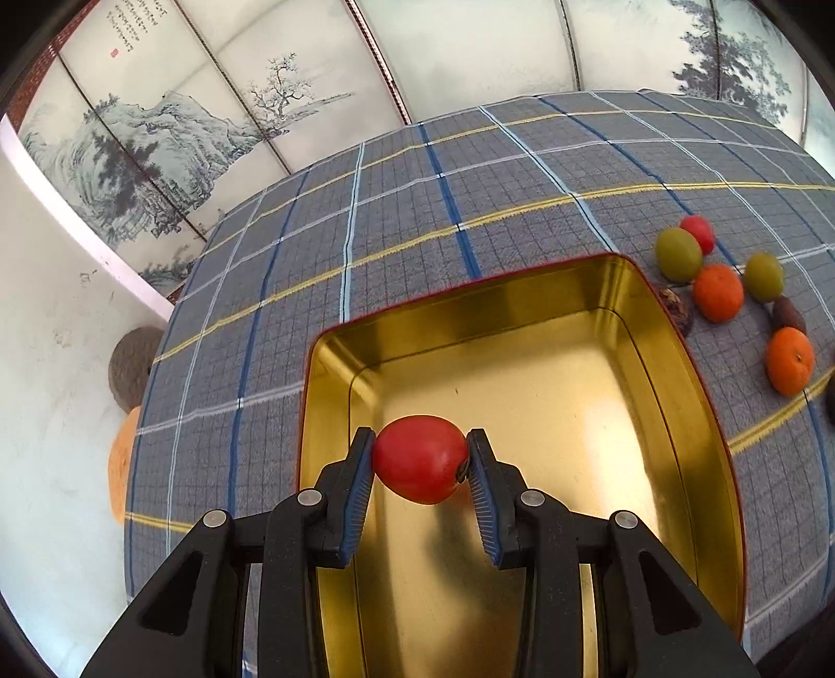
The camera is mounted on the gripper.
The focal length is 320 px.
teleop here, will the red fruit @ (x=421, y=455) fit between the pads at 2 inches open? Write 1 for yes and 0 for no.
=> 1
